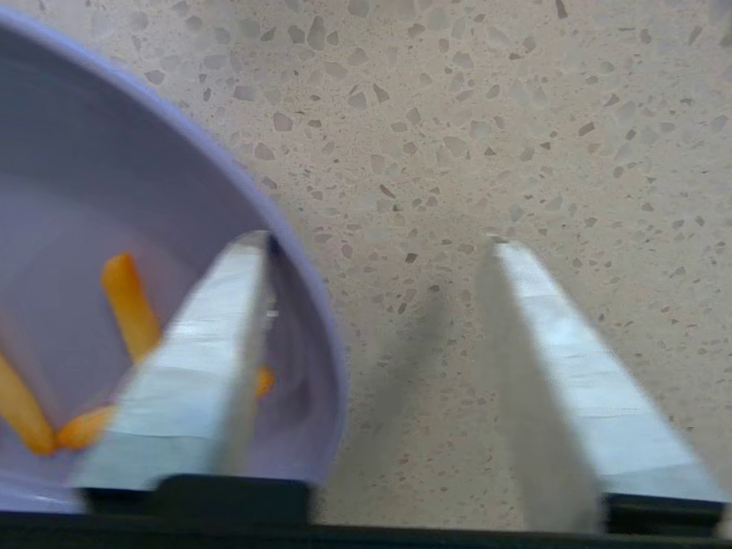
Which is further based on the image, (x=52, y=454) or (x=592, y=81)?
(x=52, y=454)

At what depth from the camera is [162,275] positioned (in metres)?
0.157

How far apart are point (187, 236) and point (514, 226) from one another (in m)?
0.099

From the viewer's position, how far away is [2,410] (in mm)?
174

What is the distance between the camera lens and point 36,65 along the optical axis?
0.121 metres

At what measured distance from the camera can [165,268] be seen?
156mm

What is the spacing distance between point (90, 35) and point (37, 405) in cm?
13.9

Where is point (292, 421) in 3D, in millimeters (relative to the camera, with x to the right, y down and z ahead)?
(-25, 49, 164)

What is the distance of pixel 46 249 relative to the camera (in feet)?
0.499

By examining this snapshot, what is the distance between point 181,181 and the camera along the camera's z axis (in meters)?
0.140

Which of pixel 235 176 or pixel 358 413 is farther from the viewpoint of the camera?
pixel 358 413

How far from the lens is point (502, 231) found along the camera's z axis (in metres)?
0.148

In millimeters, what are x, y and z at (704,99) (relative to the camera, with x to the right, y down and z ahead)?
(86, -45, 131)

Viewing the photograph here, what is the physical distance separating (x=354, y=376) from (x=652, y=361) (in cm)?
10.2

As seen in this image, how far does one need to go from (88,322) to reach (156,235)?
0.045m

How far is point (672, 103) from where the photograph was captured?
0.431 feet
